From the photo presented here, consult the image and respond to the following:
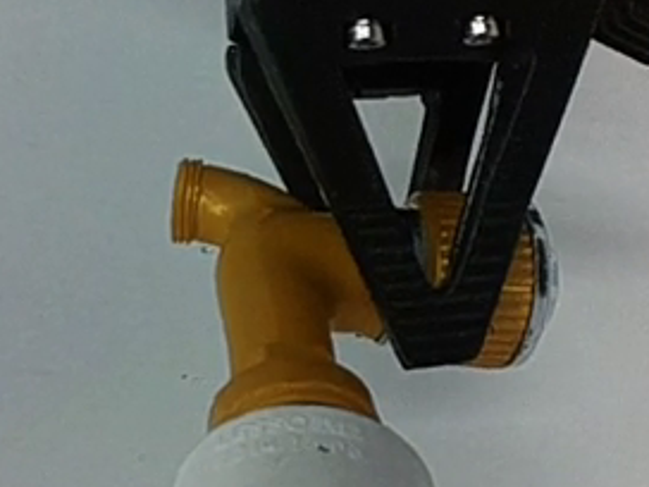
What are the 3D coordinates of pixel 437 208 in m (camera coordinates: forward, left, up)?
(0.168, -0.023, 0.007)

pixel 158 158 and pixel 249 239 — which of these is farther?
pixel 158 158

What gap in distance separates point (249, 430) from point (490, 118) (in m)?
0.083

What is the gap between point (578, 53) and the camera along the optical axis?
148mm

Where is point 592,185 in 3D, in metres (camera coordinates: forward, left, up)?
(0.452, -0.153, 0.033)

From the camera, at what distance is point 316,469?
95 millimetres

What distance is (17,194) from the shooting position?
1.105ft

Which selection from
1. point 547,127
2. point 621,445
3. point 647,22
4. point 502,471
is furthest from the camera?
point 621,445

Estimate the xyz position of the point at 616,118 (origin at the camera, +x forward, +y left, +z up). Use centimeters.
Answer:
(48.6, -18.2, 7.7)

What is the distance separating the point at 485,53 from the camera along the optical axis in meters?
0.147

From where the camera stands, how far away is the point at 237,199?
0.586 feet

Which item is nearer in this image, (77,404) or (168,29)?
(77,404)

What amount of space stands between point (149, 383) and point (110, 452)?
0.033 m

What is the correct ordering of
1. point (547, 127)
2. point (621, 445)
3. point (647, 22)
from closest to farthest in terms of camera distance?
point (547, 127), point (647, 22), point (621, 445)

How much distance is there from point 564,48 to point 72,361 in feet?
0.772

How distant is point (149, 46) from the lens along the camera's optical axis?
394mm

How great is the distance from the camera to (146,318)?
332 millimetres

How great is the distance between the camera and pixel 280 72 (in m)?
0.140

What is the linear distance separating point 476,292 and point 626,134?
36.9 centimetres

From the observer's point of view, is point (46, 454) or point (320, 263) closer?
point (320, 263)

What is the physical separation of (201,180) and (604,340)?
286mm

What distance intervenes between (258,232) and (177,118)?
23.1 cm

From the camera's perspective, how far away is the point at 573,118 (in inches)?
18.60
